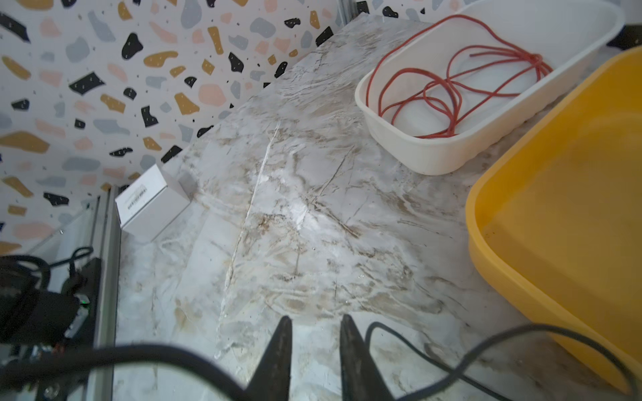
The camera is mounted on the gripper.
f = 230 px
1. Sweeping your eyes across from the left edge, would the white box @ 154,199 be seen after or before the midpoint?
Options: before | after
before
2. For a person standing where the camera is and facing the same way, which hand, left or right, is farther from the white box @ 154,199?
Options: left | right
right
